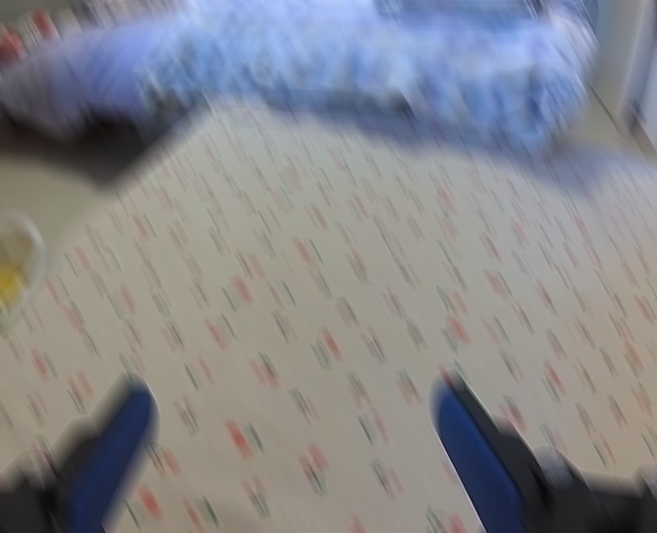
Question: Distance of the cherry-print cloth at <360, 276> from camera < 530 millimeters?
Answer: yes

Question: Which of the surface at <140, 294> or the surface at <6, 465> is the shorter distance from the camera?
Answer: surface at <6, 465>

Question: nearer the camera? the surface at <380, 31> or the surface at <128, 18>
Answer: surface at <380, 31>

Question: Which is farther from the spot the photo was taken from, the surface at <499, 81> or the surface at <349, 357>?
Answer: surface at <499, 81>

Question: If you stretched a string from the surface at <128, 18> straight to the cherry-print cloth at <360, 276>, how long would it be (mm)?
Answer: 1319

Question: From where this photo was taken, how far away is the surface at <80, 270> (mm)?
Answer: 291

